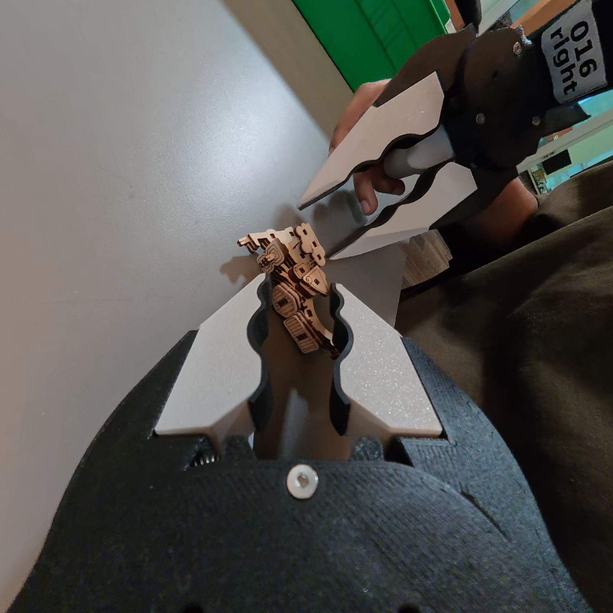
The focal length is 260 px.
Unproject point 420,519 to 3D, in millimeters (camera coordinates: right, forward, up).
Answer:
(20, 45, -38)

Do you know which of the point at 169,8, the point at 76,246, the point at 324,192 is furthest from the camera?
the point at 169,8

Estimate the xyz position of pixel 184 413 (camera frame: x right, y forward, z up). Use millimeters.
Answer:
(-32, 67, -28)

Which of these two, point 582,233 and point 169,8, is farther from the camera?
point 582,233

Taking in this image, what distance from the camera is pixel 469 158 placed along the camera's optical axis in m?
0.157

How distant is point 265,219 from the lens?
17.3 centimetres

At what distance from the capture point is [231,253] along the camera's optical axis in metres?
0.149

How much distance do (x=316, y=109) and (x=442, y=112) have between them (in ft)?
0.489

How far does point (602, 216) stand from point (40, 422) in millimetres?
370

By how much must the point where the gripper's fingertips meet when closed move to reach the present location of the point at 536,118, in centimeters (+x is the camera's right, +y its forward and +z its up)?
(14.1, 0.5, 10.1)

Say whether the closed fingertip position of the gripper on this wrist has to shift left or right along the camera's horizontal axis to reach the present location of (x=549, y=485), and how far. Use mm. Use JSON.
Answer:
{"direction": "right", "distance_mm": 139}

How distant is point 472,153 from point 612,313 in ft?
0.447

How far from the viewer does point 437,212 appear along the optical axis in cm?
15.7

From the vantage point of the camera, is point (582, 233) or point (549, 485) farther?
point (582, 233)

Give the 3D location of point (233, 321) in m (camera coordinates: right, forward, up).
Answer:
(-0.028, 0.099, -0.006)

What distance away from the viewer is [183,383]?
75 millimetres

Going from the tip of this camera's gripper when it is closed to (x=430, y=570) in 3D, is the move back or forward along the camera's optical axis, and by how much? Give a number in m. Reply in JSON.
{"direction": "back", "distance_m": 0.113}

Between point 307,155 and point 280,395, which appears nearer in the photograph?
point 280,395

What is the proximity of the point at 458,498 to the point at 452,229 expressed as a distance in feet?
1.144

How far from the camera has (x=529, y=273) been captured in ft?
0.747

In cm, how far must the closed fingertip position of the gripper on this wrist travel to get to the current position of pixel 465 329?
17.9

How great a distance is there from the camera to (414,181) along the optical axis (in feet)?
1.244

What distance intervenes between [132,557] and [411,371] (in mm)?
74

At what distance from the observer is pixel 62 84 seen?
115 mm

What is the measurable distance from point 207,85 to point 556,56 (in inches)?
8.09

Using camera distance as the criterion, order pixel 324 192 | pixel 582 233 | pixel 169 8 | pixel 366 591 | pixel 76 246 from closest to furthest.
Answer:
pixel 366 591, pixel 76 246, pixel 324 192, pixel 169 8, pixel 582 233

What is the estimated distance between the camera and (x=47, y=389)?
0.285 ft
